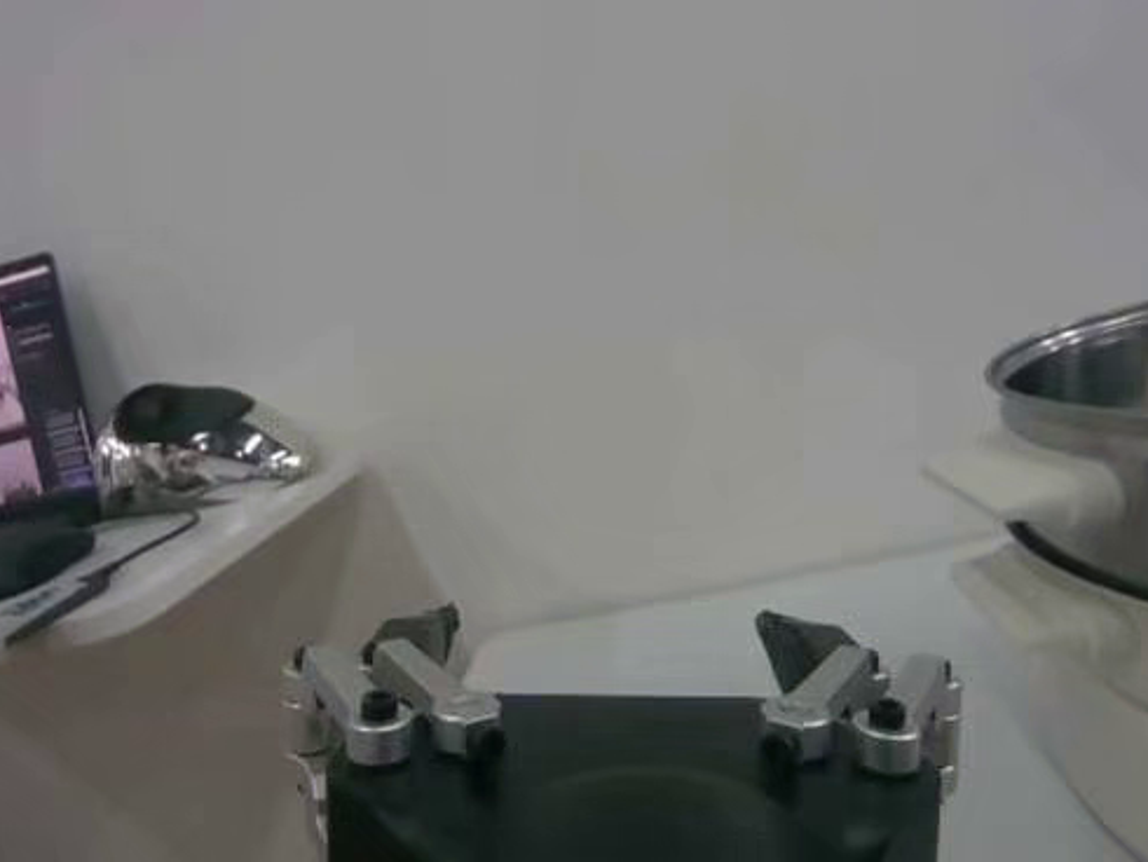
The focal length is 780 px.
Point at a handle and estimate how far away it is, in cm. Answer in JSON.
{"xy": [1025, 483], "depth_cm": 29.7}
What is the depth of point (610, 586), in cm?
73.7
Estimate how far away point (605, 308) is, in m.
0.69
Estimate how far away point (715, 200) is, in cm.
66.1
